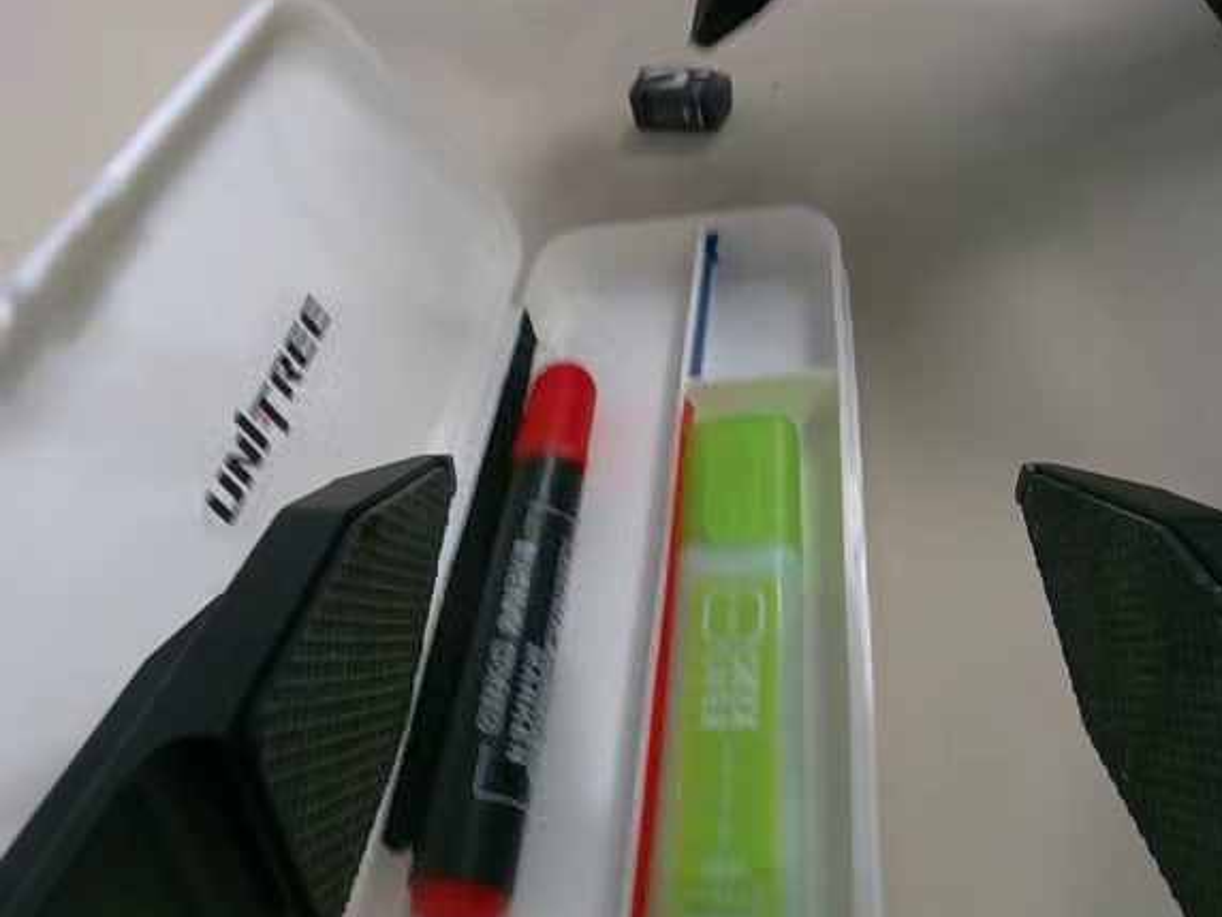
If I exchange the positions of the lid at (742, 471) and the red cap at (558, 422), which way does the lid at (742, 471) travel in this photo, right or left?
left

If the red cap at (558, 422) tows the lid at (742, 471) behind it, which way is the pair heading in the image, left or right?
left

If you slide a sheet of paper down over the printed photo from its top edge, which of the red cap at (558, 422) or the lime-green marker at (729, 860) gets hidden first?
the red cap

